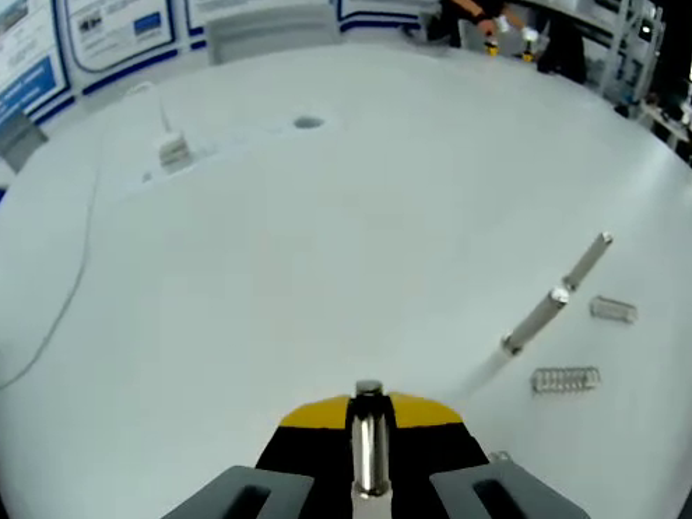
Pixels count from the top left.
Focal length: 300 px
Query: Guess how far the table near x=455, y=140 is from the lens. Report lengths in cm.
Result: ~33.3 cm.
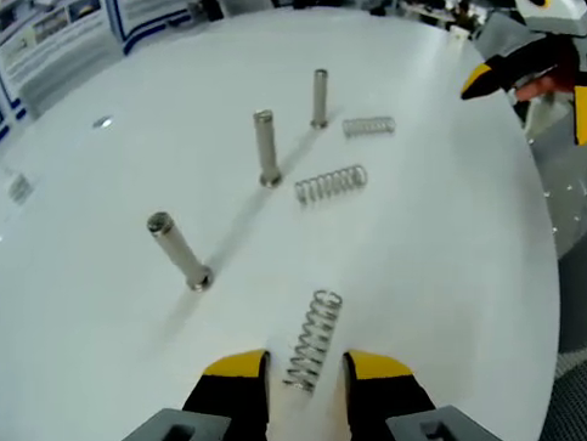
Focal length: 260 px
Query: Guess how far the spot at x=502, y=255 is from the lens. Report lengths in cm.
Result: ~14.5 cm.
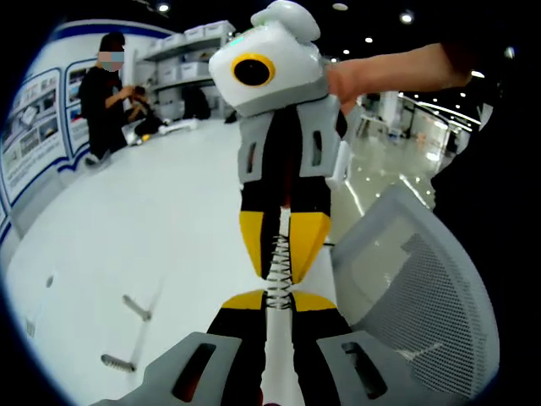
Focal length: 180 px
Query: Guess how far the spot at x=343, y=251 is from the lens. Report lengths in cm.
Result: ~28.3 cm.
